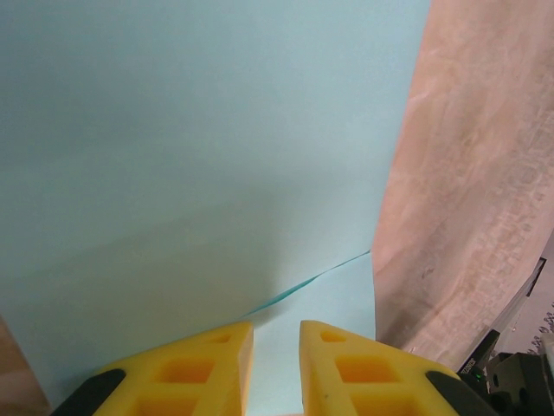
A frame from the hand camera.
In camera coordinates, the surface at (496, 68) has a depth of 0.139 meters.
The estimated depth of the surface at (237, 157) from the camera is 0.067 meters.
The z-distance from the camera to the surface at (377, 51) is 0.084 meters.
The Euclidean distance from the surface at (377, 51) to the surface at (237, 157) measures 0.047 meters.
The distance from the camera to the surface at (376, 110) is 0.093 meters.
